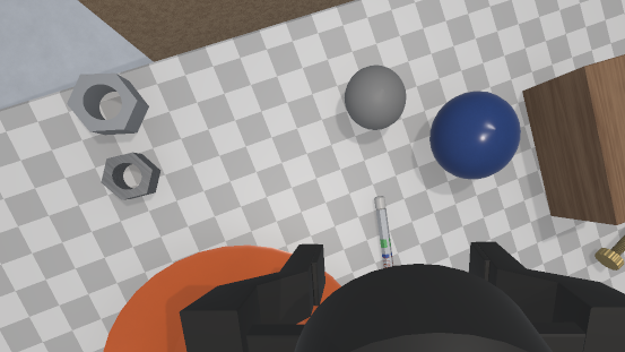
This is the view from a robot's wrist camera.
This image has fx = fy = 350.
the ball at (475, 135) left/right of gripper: right
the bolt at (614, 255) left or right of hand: right
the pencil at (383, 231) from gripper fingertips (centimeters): 9.6
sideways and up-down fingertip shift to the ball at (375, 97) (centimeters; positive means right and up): (-0.9, +7.1)
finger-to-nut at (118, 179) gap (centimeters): 18.2
